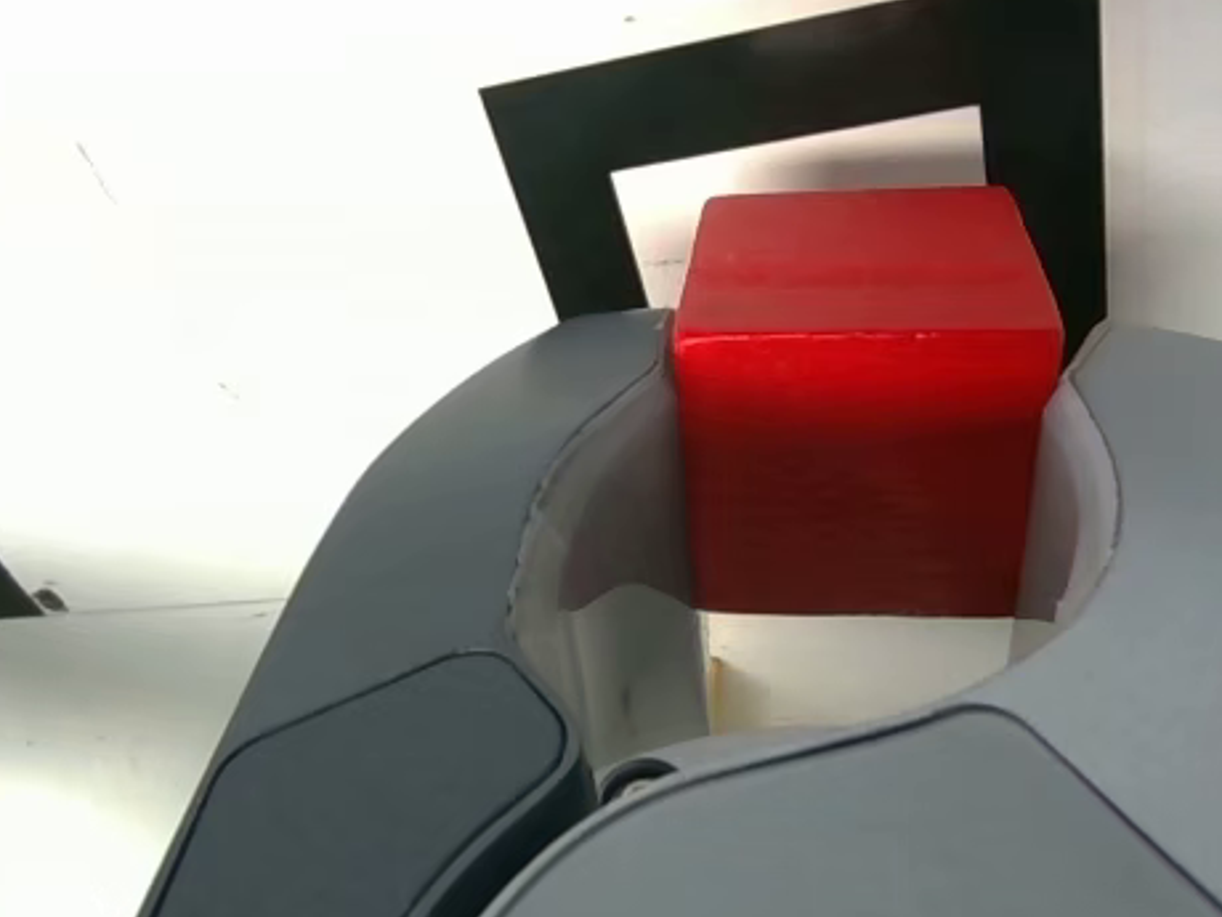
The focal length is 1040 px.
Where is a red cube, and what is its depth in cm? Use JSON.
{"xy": [864, 336], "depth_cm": 10.5}
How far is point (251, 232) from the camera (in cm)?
19.5
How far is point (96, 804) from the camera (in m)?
0.328
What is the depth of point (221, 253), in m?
0.199
